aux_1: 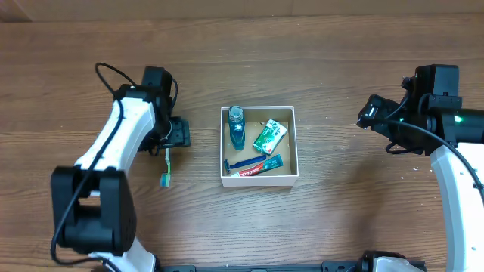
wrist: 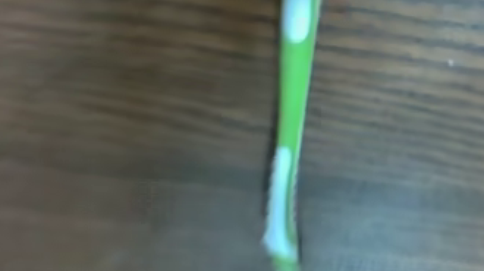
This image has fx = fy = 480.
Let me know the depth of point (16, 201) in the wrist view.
17.1 cm
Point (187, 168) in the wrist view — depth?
15.4 cm
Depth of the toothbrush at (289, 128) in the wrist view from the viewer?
13.9 cm
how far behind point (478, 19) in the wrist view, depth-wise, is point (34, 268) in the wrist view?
6.4 cm
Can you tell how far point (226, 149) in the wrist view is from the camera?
14.8 cm
